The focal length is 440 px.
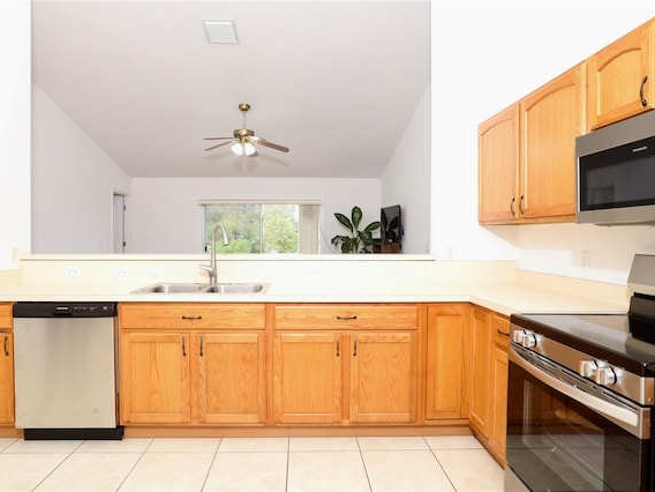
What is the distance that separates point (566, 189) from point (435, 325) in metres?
0.97

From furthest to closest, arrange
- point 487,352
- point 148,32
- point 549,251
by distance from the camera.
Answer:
point 148,32 > point 549,251 > point 487,352

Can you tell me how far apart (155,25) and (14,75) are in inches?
64.5

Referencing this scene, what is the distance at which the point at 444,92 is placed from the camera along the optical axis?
308 cm

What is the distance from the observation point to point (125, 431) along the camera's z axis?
8.20 feet

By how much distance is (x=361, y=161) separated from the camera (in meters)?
7.15

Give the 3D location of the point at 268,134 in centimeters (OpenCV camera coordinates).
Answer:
(-85, -158, 624)

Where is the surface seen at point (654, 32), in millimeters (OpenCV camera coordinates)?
(1148, -748, 1596)

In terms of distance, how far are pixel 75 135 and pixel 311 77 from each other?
327 centimetres

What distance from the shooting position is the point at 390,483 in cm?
212

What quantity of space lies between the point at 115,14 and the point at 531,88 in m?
3.53

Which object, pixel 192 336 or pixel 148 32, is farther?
pixel 148 32

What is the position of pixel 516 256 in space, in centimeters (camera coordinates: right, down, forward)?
(128, 7, 305)

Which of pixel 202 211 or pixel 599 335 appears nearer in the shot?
pixel 599 335

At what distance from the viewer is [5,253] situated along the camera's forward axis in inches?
109

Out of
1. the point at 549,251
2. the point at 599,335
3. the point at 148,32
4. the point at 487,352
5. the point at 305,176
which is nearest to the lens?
the point at 599,335

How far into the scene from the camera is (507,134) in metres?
2.60

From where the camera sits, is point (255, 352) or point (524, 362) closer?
point (524, 362)

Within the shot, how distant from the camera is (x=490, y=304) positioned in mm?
2254

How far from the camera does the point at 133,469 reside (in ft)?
7.20

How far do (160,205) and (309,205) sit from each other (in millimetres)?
2648

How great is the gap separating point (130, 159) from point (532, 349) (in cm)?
668

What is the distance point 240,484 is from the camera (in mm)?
2084
